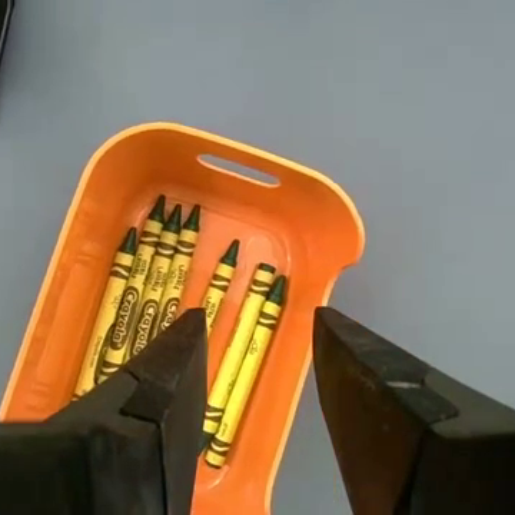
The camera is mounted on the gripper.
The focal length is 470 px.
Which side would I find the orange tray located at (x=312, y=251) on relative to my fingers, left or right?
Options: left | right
right
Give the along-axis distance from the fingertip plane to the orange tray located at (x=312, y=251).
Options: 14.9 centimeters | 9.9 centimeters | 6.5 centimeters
9.9 centimeters
